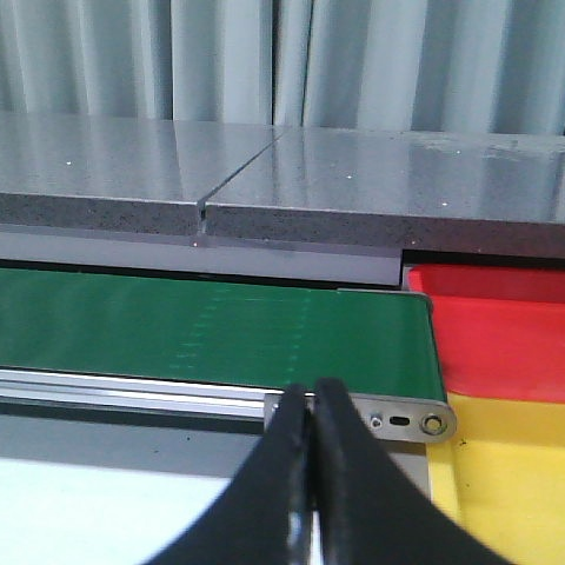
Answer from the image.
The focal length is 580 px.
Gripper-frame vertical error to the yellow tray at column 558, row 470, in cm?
down 18.8 centimeters

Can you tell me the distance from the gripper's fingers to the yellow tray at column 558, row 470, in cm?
32.9 centimeters

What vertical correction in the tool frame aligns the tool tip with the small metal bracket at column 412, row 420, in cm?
down 13.3 centimeters

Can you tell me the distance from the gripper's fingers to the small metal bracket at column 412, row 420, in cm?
24.0 centimeters

